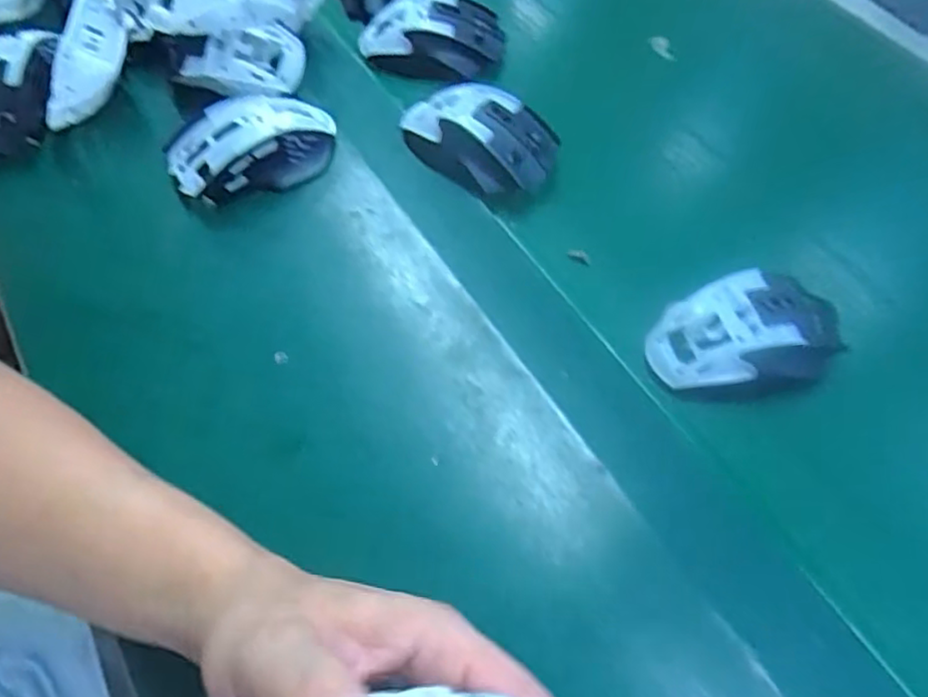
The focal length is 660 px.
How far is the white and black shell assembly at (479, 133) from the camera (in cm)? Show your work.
Edge pixels: (414, 104), (544, 187)
True size ≈ 10.9 cm
Apparent size = √((544 - 414)² + (187 - 104)²) = 154 px
Depth = focal length × true size / apparent size = 660 × 10.9 / 154 = 46.7 cm
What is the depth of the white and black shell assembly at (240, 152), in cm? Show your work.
Edge pixels: (166, 166), (336, 125)
True size ≈ 12.2 cm
Apparent size = √((336 - 166)² + (166 - 125)²) = 175 px
Depth = focal length × true size / apparent size = 660 × 12.2 / 175 = 46.0 cm
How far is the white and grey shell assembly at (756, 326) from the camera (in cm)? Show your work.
Edge pixels: (645, 357), (837, 315)
True size ≈ 11.6 cm
Apparent size = √((837 - 645)² + (357 - 315)²) = 197 px
Depth = focal length × true size / apparent size = 660 × 11.6 / 197 = 38.9 cm
